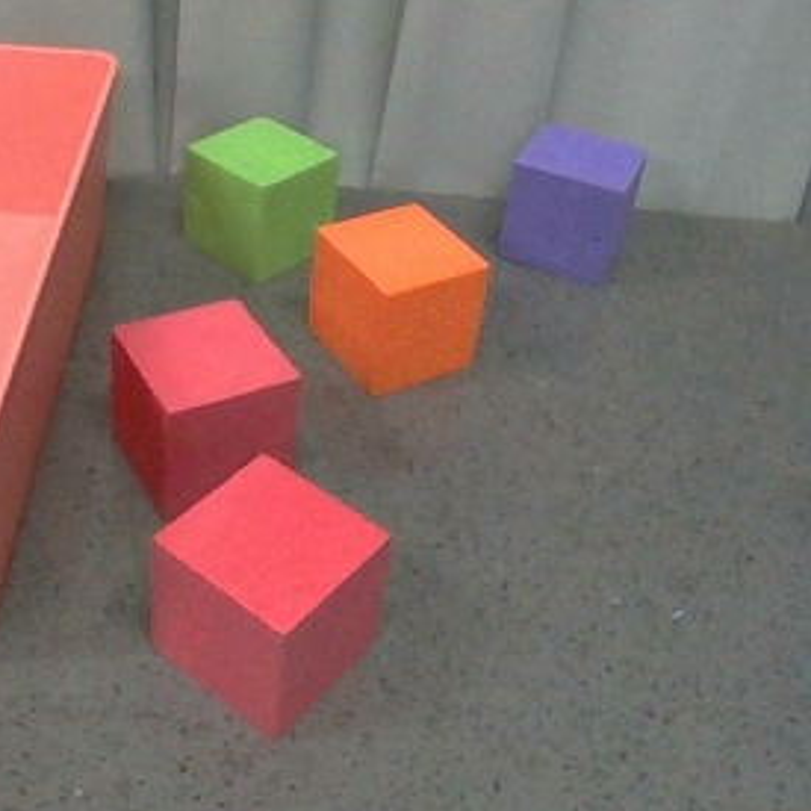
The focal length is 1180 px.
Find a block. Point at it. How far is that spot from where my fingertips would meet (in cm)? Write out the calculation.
Where the fingertips would meet: pixel (364, 508), depth ~ 10.2 cm
Block: pixel (269, 570), depth ~ 39.0 cm
Forward = object depth - fingertip depth = 39.0 - 10.2 = 28.8 cm
Right of the fingertips ~ -0.2 cm
Down from the fingertips ~ 7.3 cm
Distance = sqrt(forward**2 + right**2 + down**2) = sqrt(28.8**2 + (-0.2)**2 + 7.3**2) = 29.7 cm
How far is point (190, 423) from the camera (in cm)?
46.0
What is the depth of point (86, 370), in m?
0.57
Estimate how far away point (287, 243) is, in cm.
63.8
